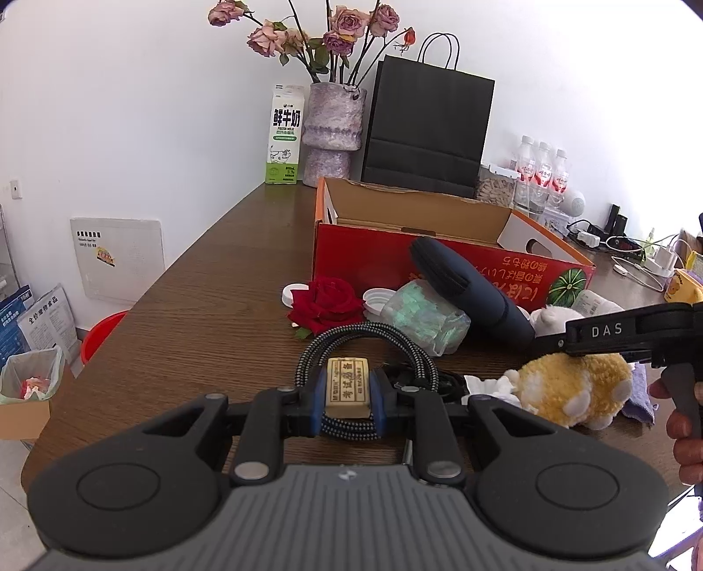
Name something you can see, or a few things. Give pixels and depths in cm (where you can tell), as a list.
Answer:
- vase (334, 128): 62.6 cm
- coiled braided cable (365, 338)
- crumpled clear bag (422, 316)

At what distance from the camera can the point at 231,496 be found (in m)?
0.05

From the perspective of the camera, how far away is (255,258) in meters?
0.36

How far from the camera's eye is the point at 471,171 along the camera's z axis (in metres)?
0.67

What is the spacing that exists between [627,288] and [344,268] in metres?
0.61

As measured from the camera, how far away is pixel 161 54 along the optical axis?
1.981ft

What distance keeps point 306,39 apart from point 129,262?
862mm

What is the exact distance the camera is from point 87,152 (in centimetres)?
72.4

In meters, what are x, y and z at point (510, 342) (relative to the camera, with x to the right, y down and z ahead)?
(0.139, 0.042, 0.256)

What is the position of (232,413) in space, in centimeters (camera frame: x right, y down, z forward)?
(-3.4, 3.5, 8.8)

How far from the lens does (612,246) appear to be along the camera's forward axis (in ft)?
2.46

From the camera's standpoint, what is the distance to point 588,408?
0.17 metres

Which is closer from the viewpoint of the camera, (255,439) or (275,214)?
(255,439)

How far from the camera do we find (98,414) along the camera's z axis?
0.507ft

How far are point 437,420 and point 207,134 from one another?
34.95 inches

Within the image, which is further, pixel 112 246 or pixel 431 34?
pixel 112 246

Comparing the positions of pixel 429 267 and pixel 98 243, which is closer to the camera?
pixel 429 267

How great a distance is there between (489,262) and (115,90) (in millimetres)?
1053
